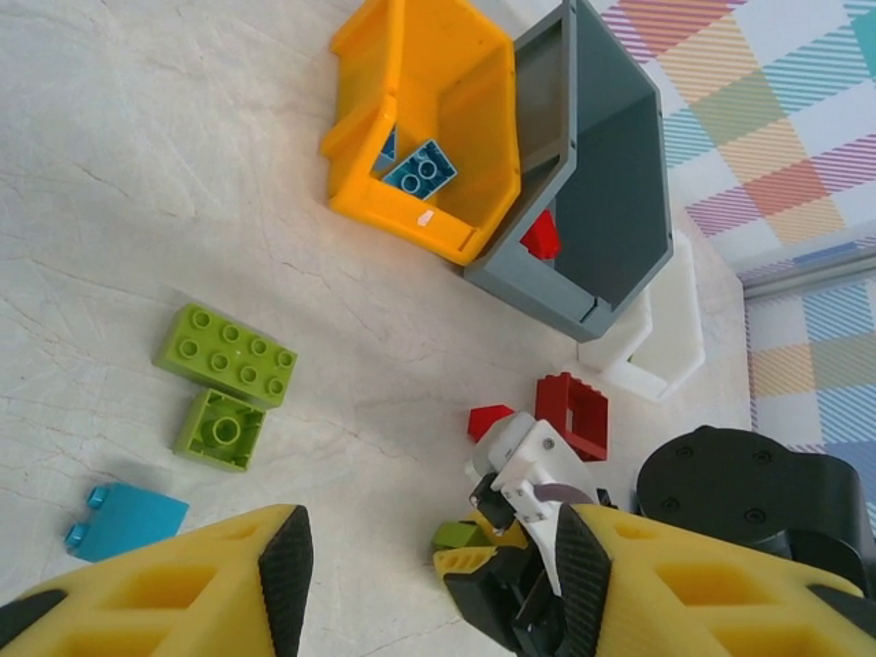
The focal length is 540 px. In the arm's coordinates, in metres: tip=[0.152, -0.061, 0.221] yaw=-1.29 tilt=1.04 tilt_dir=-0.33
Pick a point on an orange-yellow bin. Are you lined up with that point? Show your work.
Orange-yellow bin: pixel (427, 67)
Spot straight below the gripper: (123, 524)
Offset right in the picture ≈ 0.165 m
Offset up in the picture ≈ 0.343 m
Picture right, in the arm's axes = (cos(yaw), sin(yaw)) = (cos(-1.29), sin(-1.29)) = (0.277, -0.961)
Picture up, in the arm's axes = (-sin(yaw), cos(yaw)) = (0.961, 0.277)
Move = offset right × picture right + offset up × picture up = 0.165 × (0.277, -0.961) + 0.343 × (0.961, 0.277) = (0.375, -0.064) m
Target = tip + move = (0.152, -0.061) + (0.375, -0.064) = (0.527, -0.125) m
Length of the move = √(0.375² + (-0.064)²) = 0.380 m
Lined up (within 0.02 m)? 0.380 ≥ 0.02, so no
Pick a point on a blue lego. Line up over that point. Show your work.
Blue lego: pixel (132, 516)
Spot straight below the gripper: (123, 524)
Offset right in the picture ≈ 0.002 m
Offset up in the picture ≈ 0.003 m
Picture right, in the arm's axes = (cos(yaw), sin(yaw)) = (cos(-1.29), sin(-1.29)) = (0.277, -0.961)
Picture up, in the arm's axes = (-sin(yaw), cos(yaw)) = (0.961, 0.277)
Move = offset right × picture right + offset up × picture up = 0.002 × (0.277, -0.961) + 0.003 × (0.961, 0.277) = (0.003, -0.001) m
Target = tip + move = (0.152, -0.061) + (0.003, -0.001) = (0.155, -0.062) m
Length of the move = √(0.003² + (-0.001)²) = 0.003 m
Lined up to begin with (within 0.02 m)? 0.003 < 0.02, so yes
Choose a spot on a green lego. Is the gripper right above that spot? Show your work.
Green lego: pixel (208, 349)
Spot straight below the gripper: (123, 524)
Offset right in the picture ≈ 0.026 m
Offset up in the picture ≈ 0.081 m
Picture right, in the arm's axes = (cos(yaw), sin(yaw)) = (cos(-1.29), sin(-1.29)) = (0.277, -0.961)
Picture up, in the arm's axes = (-sin(yaw), cos(yaw)) = (0.961, 0.277)
Move = offset right × picture right + offset up × picture up = 0.026 × (0.277, -0.961) + 0.081 × (0.961, 0.277) = (0.085, -0.003) m
Target = tip + move = (0.152, -0.061) + (0.085, -0.003) = (0.237, -0.064) m
Length of the move = √(0.085² + (-0.003)²) = 0.085 m
Lined up (within 0.02 m)? 0.085 ≥ 0.02, so no
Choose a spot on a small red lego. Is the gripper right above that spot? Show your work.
Small red lego: pixel (567, 403)
Spot straight below the gripper: (123, 524)
Offset right in the picture ≈ 0.315 m
Offset up in the picture ≈ 0.089 m
Picture right, in the arm's axes = (cos(yaw), sin(yaw)) = (cos(-1.29), sin(-1.29)) = (0.277, -0.961)
Picture up, in the arm's axes = (-sin(yaw), cos(yaw)) = (0.961, 0.277)
Move = offset right × picture right + offset up × picture up = 0.315 × (0.277, -0.961) + 0.089 × (0.961, 0.277) = (0.173, -0.278) m
Target = tip + move = (0.152, -0.061) + (0.173, -0.278) = (0.325, -0.339) m
Length of the move = √(0.173² + (-0.278)²) = 0.327 m
Lined up (within 0.02 m)? 0.327 ≥ 0.02, so no
